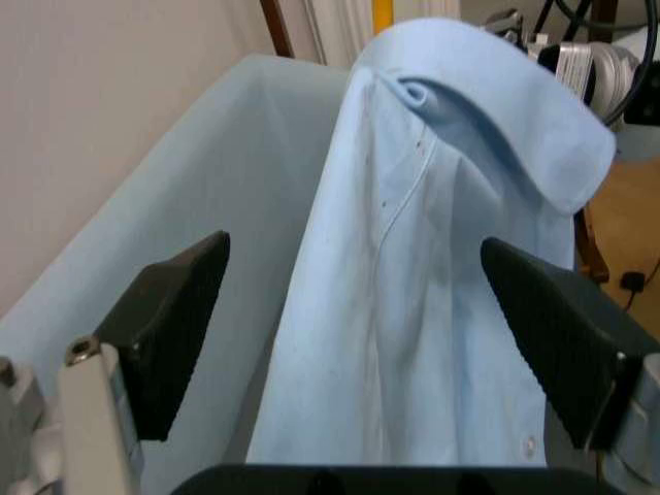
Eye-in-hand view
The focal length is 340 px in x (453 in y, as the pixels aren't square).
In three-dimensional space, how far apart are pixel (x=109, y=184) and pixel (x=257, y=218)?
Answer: 11.5 in.
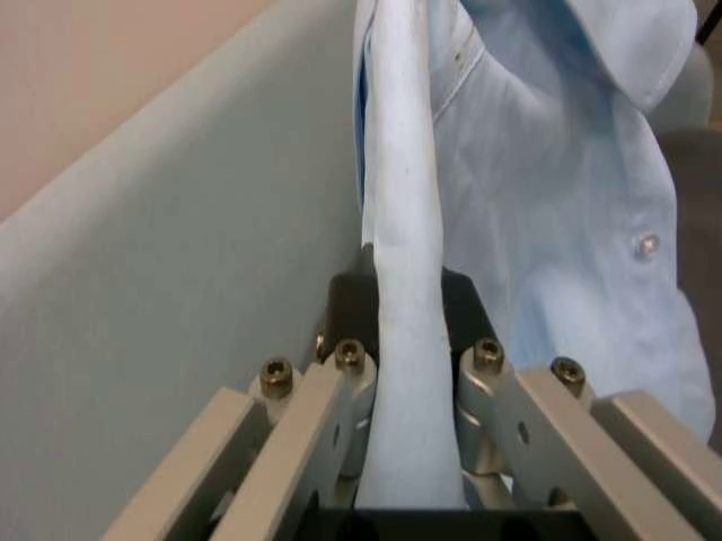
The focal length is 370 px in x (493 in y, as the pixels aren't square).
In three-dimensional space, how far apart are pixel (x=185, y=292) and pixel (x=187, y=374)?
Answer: 3.4 in.
